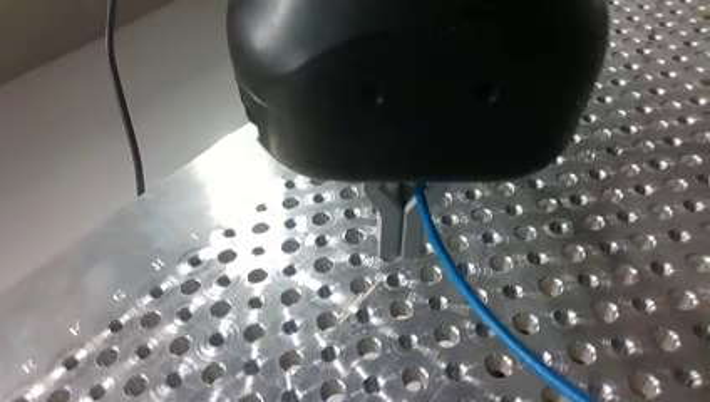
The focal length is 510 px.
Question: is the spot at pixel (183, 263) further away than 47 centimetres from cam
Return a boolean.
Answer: False

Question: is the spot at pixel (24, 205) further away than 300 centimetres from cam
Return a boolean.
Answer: False

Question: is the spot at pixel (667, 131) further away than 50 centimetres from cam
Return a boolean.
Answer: False

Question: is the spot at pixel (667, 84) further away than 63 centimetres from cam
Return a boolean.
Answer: False

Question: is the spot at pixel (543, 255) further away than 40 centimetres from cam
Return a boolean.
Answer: False

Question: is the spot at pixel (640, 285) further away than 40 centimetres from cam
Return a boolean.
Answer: False

